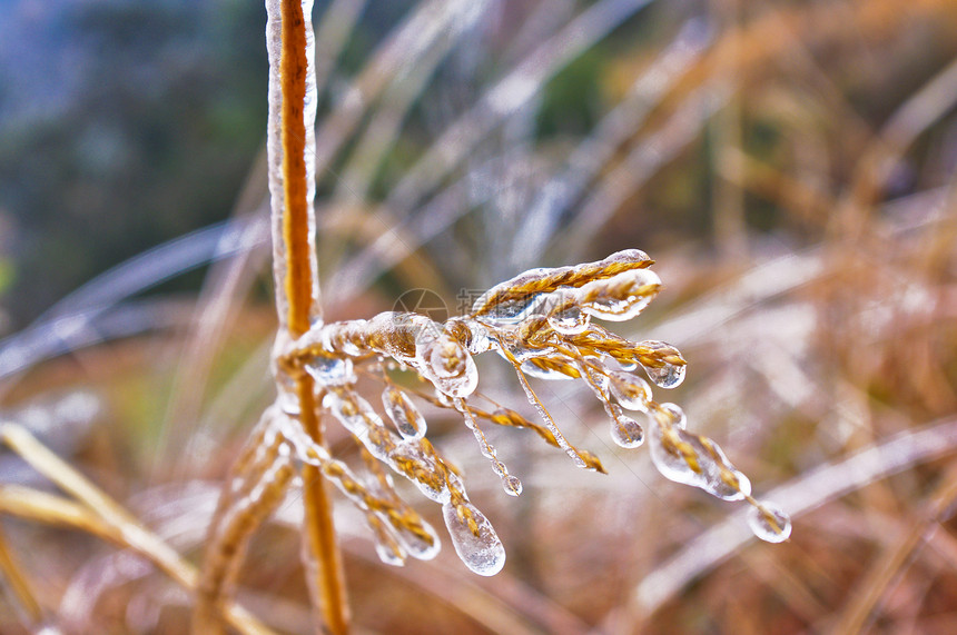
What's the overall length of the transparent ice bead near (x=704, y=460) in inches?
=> 0.6 in
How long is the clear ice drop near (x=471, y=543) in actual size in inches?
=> 0.4 in
